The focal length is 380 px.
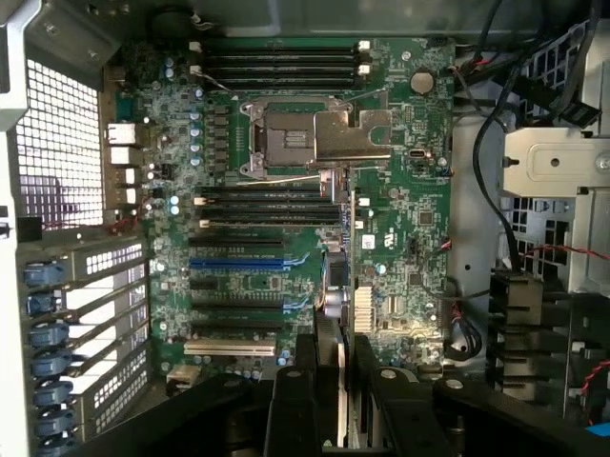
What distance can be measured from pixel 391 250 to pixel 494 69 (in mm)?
187

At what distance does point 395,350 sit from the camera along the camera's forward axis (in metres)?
0.358

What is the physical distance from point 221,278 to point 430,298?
0.199 meters

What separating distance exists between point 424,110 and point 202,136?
204 mm

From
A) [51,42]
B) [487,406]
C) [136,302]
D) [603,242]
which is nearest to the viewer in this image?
[487,406]

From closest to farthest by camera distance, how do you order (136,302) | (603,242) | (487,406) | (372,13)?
(487,406) → (603,242) → (372,13) → (136,302)

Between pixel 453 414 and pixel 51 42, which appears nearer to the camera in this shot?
pixel 453 414

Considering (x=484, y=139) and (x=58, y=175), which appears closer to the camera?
(x=58, y=175)

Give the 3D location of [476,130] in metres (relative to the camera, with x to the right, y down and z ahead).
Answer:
(0.160, -0.095, 0.348)

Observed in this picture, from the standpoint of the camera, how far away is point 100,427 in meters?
0.280

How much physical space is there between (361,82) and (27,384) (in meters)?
0.331

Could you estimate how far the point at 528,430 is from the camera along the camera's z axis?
8.0 centimetres

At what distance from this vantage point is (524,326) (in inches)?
10.93

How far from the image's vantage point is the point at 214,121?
1.117ft

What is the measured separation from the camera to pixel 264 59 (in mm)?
336

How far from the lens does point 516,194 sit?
0.263 meters

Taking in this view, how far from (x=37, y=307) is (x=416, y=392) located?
24.6 cm

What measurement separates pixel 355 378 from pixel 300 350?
21mm

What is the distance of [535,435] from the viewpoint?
3.11 inches

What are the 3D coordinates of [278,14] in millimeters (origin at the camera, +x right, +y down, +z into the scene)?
(-21, -177, 301)

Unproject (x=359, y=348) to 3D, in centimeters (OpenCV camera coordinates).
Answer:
(2.0, 4.1, 13.2)

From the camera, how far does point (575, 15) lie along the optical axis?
0.280m
